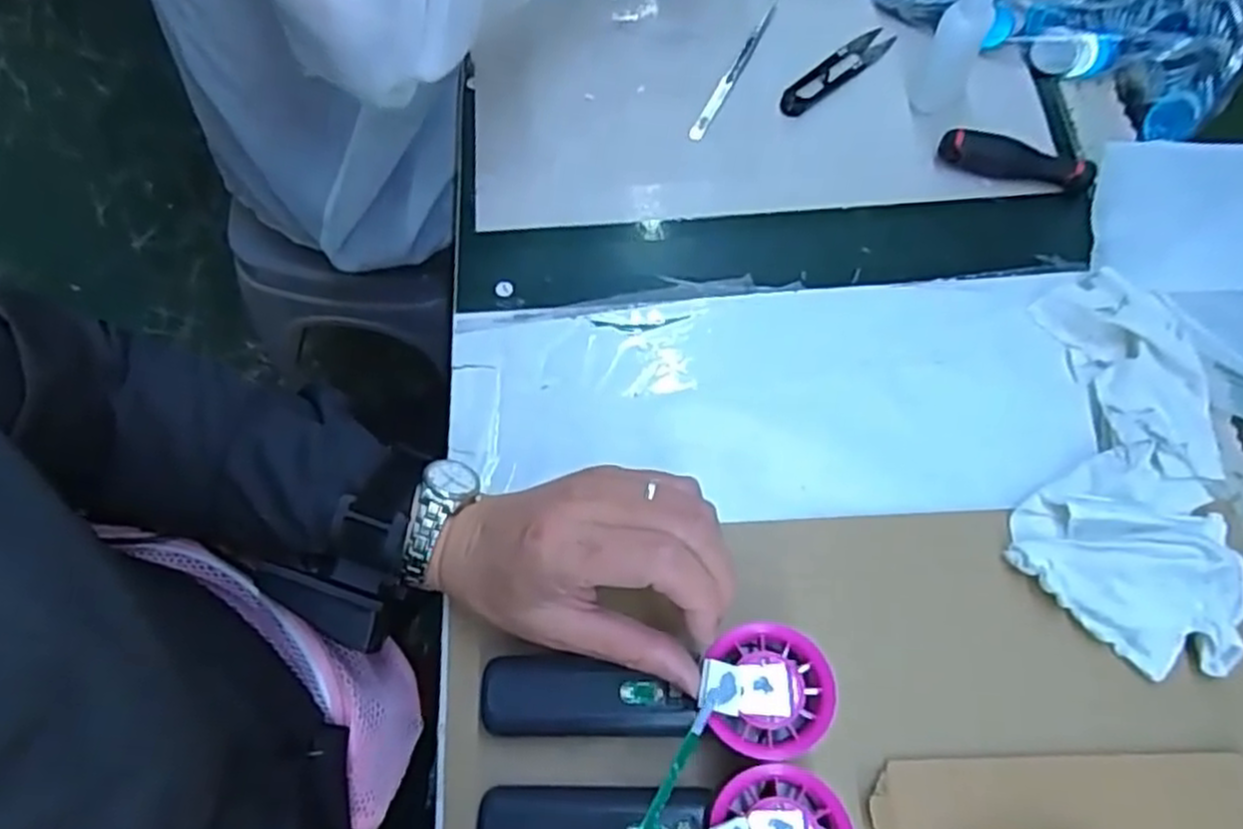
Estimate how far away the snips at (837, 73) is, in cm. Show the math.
Edge pixels: (780, 112), (891, 33)
Real size: about 9.4 cm
Size in the image = sqrt((891 - 780)^2 + (112 - 33)^2) = 136 px
Focal length: about 770 px
Distance from the camera = focal length * real size / size in the image = 770 * 9.4 / 136 = 53.2 cm
